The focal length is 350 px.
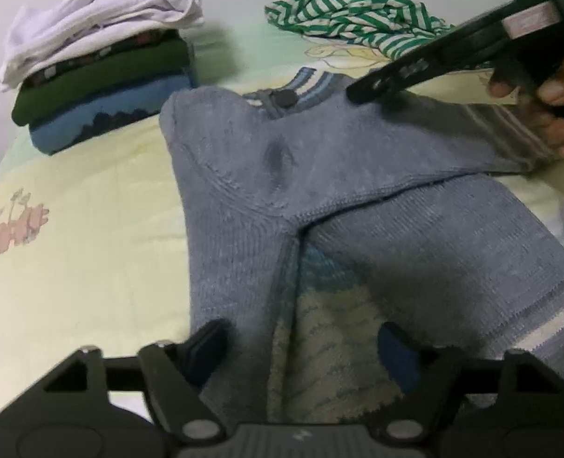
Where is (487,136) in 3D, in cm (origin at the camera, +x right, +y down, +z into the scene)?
(17.3, -8.1, 25.1)

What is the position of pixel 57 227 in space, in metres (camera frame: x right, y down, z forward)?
(-0.187, -0.004, 0.246)

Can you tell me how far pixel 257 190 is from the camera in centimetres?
21.0

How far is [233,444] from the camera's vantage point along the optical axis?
0.184ft

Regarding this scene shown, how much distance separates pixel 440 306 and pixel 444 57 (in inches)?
5.08

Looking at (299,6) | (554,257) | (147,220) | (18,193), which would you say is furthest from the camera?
(299,6)

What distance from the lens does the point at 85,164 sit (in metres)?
0.30

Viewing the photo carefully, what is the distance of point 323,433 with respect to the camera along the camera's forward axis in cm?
6.0

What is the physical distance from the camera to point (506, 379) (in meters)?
0.07

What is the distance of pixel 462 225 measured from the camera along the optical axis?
0.594ft

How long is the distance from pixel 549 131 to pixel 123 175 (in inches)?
12.80

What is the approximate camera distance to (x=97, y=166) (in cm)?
29.7

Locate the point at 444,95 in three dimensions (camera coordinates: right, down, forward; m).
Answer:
(0.175, -0.150, 0.333)

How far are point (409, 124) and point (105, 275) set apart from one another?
0.800 ft

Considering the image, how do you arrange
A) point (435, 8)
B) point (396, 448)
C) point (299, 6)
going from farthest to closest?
point (435, 8) > point (299, 6) > point (396, 448)

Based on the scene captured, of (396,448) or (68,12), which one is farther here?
(68,12)

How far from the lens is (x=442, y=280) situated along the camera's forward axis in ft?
0.54

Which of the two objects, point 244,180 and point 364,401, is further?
point 244,180

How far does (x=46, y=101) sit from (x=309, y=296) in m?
0.32

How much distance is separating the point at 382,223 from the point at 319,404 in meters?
0.11

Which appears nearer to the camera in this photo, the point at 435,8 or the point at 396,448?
the point at 396,448

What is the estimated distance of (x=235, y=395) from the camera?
0.431 ft
